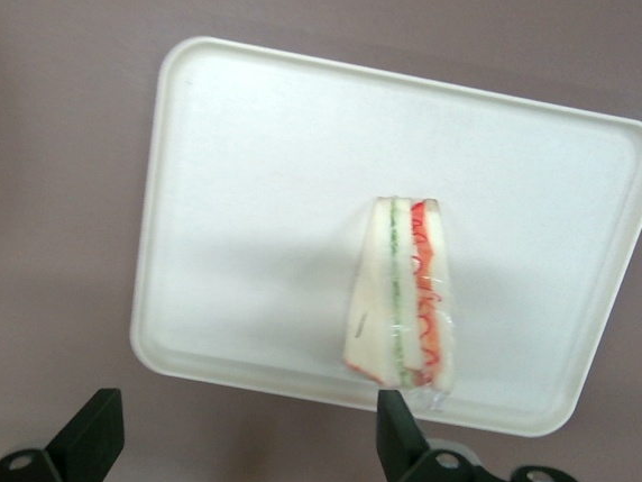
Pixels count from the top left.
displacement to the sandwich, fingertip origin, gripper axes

About 8.8cm to the right, 0.7cm up and 13.3cm forward.

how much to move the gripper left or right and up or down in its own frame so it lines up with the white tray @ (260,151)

The sideways and vertical offset from the gripper's axis to the white tray @ (260,151) is 0.6cm to the left and 10.3cm up.

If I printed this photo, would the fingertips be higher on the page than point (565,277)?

No.

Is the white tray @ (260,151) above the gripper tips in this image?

Yes.

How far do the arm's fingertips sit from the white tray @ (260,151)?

Roughly 21.7cm.

